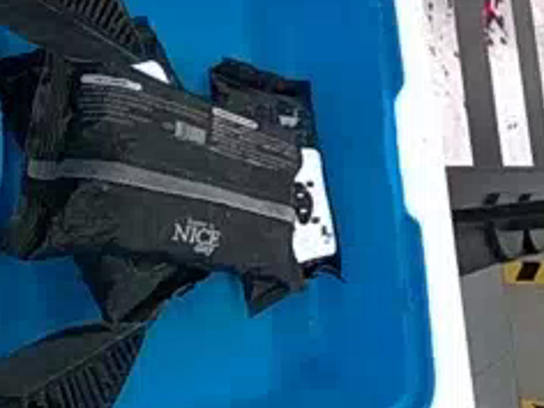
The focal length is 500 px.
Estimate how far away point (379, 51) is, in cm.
31.1
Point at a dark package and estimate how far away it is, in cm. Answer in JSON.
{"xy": [160, 174], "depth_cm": 20.7}
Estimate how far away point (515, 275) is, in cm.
223.5
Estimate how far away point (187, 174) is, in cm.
21.7
